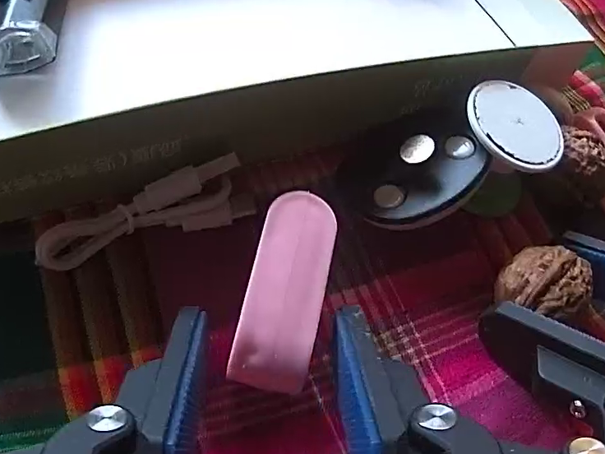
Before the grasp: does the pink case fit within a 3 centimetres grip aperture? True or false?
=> true
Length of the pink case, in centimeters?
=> 4.8
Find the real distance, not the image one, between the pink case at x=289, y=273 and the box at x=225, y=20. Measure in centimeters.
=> 11.9
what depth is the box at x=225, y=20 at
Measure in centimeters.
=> 19.3
